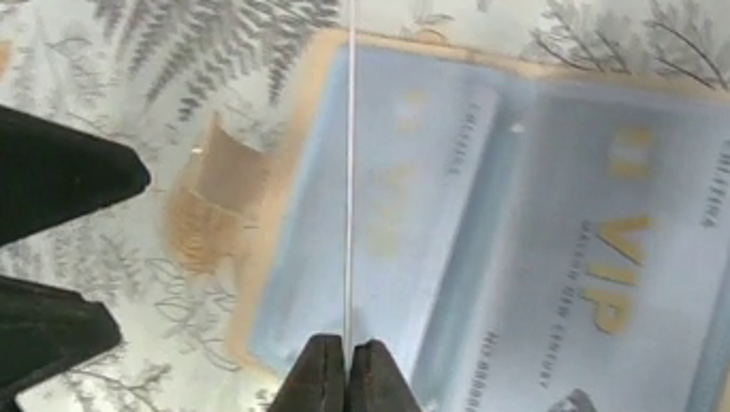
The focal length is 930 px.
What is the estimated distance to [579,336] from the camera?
0.204 metres

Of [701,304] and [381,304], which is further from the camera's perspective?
[381,304]

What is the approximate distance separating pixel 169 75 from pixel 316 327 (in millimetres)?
127

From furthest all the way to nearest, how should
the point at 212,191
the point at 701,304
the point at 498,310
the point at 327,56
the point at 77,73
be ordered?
1. the point at 77,73
2. the point at 212,191
3. the point at 327,56
4. the point at 498,310
5. the point at 701,304

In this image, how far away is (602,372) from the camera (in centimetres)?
19.9

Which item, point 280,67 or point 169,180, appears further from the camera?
point 169,180

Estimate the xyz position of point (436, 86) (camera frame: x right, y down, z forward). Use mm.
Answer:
(19, -31, 242)

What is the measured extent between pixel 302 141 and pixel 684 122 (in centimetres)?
11.8

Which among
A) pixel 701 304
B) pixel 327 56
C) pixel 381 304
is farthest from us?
pixel 327 56

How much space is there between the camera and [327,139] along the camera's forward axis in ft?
0.882

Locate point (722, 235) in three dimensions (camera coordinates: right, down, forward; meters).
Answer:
(0.074, 0.006, 0.190)

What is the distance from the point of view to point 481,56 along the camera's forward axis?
0.242 metres

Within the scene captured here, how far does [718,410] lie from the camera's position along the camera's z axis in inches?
7.29

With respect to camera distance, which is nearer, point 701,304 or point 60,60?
point 701,304

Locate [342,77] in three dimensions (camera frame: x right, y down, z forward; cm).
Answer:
(-0.7, -3.7, 27.2)

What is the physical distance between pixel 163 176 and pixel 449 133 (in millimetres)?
129

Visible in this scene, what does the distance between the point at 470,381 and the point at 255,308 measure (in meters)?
0.084

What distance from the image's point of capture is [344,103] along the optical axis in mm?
267

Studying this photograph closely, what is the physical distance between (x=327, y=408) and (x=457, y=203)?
128 mm

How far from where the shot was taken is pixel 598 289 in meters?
0.203

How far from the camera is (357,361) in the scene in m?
0.128

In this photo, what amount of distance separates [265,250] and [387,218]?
0.052m

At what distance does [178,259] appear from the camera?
312 mm
